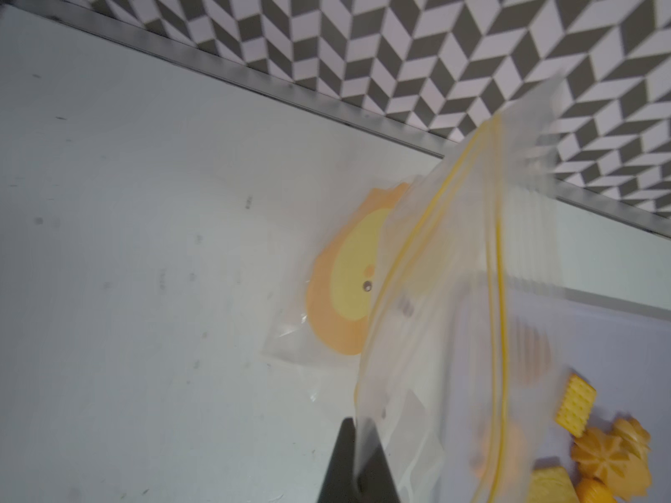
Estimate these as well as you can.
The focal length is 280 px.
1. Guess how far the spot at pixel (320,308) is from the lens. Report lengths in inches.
I'd say 10.0 in.
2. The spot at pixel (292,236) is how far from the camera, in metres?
0.267 m or so.
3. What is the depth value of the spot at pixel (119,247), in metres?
The depth is 0.242 m.
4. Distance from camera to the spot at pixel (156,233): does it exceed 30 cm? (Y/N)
N
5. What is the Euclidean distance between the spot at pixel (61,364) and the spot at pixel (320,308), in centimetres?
20.6 cm or so.
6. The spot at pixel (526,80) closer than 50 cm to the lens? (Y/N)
Y
